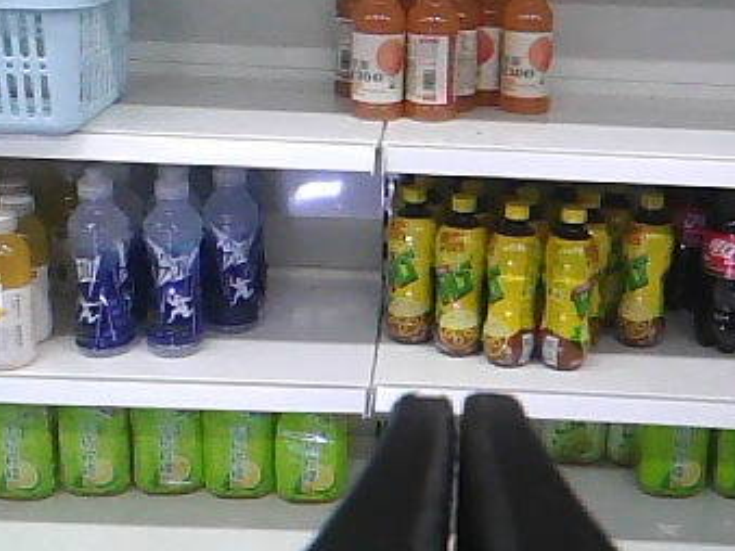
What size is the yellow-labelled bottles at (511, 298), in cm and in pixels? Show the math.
Real span ≈ 20.7 cm
Edges: (507, 366), (518, 199)
Apparent span = √((518 − 507)² + (366 − 199)²) = 167 px
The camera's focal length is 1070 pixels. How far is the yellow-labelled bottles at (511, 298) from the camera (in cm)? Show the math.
Distance from the camera = focal length × real span ÷ apparent span = 1070 × 20.7 ÷ 167 = 132.6 cm
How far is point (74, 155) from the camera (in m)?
1.166
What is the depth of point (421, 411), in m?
0.114
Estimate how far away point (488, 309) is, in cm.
132.1
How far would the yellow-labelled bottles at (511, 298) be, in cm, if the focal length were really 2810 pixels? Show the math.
Distance from the camera = focal length × real span ÷ apparent span = 2810 × 20.7 ÷ 167 = 348.3 cm
